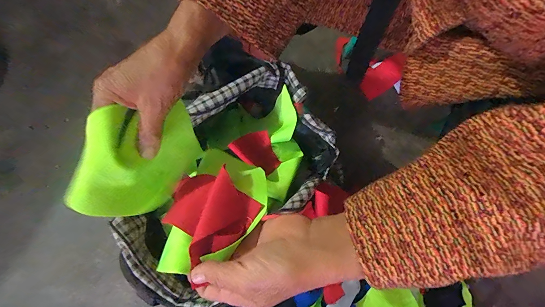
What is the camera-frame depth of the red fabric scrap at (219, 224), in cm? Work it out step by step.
Edges: (187, 251), (265, 205)
True span across the view: about 8.6 cm
Apparent span = sqrt((265 - 187)^2 + (251 - 205)^2) = 91 px
Focal length: about 290 px
Distance = focal length * true span / apparent span = 290 * 8.6 / 91 = 27.4 cm
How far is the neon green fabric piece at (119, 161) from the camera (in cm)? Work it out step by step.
Edges: (80, 155), (200, 155)
True span across the view: about 11.8 cm
Apparent span = 200 - 80 = 120 px
Distance = focal length * true span / apparent span = 290 * 11.8 / 120 = 28.5 cm
